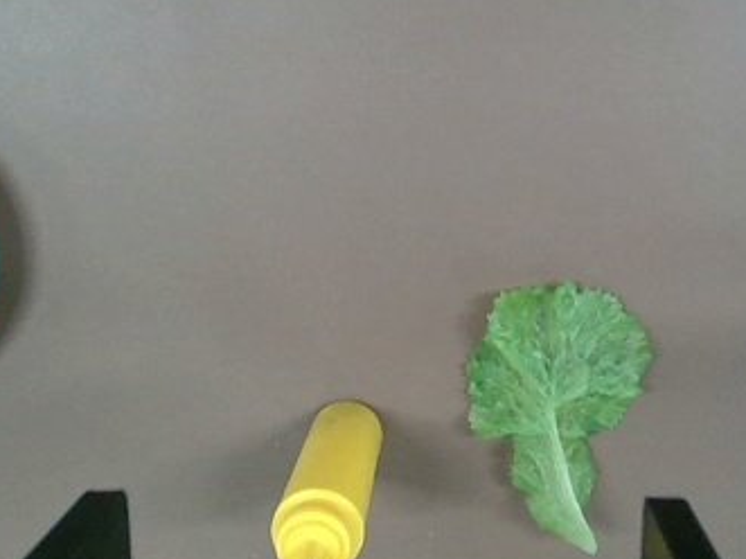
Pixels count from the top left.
Determine whether the leaf is within 7 inches of the end-effector fingertips. True or false?
=> False
To aim at the yellow squeeze bottle, where should the TCP go, across and up or down? Answer in a sentence.
=> Move 2.1 inches to the left and 5.1 inches down to align with the yellow squeeze bottle.
Along the gripper's pointing direction, how far is the fingertip plane from the yellow squeeze bottle? Tell me briefly.
=> Approx. 10.0 inches.
